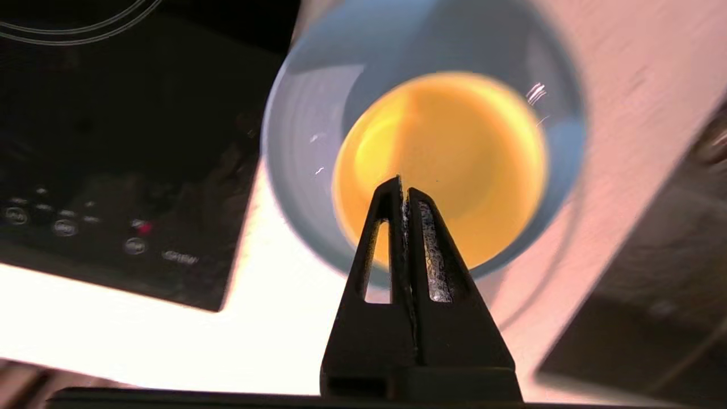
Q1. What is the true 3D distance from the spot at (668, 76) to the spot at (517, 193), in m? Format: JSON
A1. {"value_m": 0.147}

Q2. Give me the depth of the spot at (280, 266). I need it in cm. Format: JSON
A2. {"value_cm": 27.3}

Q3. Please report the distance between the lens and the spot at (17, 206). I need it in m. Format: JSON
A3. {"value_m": 0.244}

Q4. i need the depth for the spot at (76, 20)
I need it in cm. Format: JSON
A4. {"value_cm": 21.0}

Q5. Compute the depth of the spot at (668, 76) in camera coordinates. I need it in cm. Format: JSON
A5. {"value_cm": 25.2}

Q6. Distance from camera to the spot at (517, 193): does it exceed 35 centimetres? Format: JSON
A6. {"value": false}

